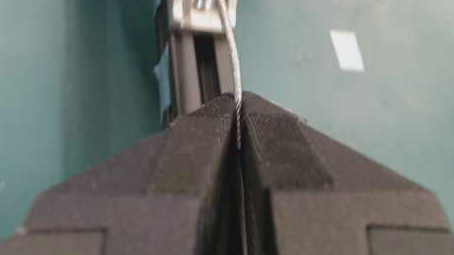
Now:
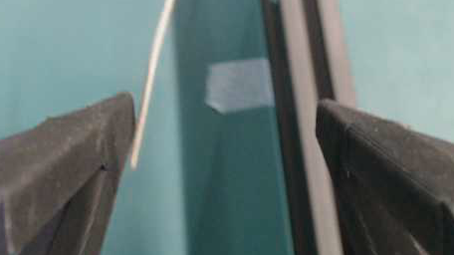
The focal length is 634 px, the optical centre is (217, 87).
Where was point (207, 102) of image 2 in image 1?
out of view
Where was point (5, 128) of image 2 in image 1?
out of view
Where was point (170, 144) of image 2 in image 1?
out of view
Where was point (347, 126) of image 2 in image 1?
on the gripper
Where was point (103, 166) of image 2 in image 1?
on the gripper
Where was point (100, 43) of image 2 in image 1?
out of view
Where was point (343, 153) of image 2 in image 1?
on the gripper
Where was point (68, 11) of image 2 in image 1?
out of view
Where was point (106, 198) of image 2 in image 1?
on the gripper
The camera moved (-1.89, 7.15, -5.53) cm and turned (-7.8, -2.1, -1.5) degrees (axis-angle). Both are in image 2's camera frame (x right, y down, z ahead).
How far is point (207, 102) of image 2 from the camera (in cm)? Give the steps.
Same point in image 1: out of view, so can't triangulate
Estimated depth ~ 21.5 cm
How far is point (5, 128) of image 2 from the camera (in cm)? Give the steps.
Same point in image 1: out of view, so can't triangulate
Estimated depth ~ 19.6 cm
